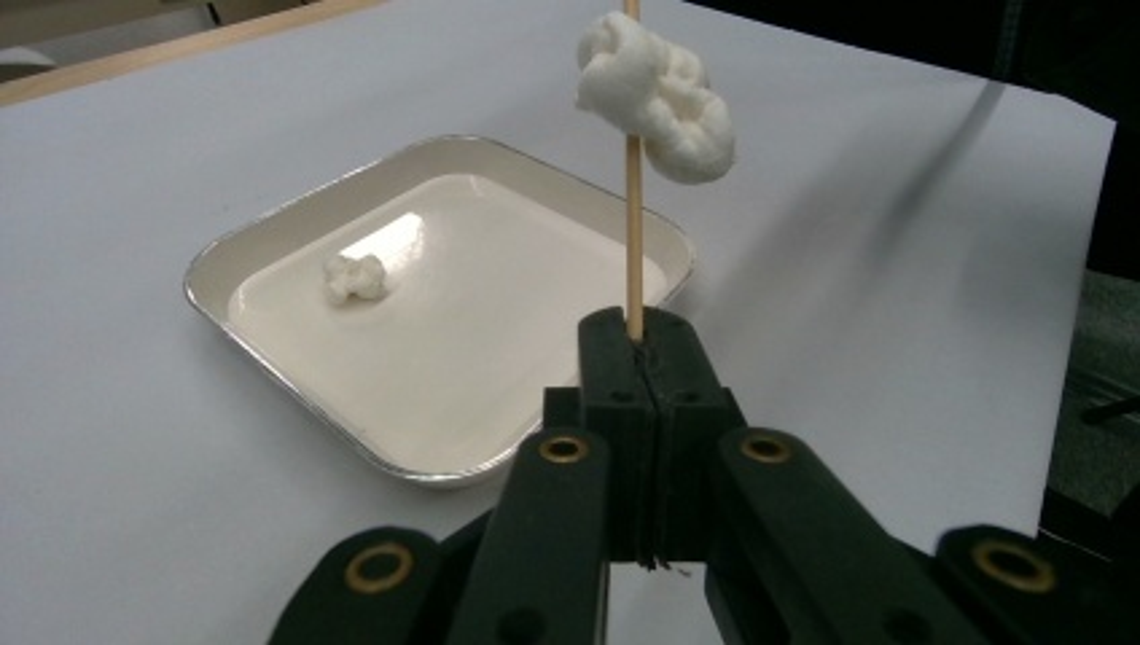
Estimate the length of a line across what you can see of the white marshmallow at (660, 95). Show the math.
Real span ≈ 1.8 cm
Edge pixels: (631, 132), (694, 55)
Span in pixels = √((694 - 631)² + (132 - 55)²) = 99 px
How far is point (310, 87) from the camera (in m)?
0.361
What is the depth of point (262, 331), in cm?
21.2
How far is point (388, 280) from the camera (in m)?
0.234
